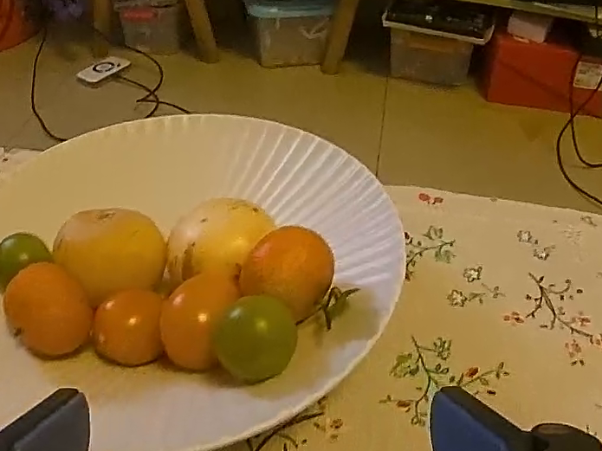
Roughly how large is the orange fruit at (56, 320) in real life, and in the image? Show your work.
Actual size ~ 3.8 cm
Endpoints: (18, 273), (78, 347)
Apparent size = sqrt((78 - 18)**2 + (347 - 273)**2) = 95 px
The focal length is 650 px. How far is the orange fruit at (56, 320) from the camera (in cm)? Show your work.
Distance = focal length * actual size / apparent size = 650 * 3.8 / 95 = 26.0 cm
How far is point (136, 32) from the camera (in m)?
1.158
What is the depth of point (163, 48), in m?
1.173
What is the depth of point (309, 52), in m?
1.119
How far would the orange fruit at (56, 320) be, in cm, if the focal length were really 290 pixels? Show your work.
Distance = focal length * actual size / apparent size = 290 * 3.8 / 95 = 11.6 cm
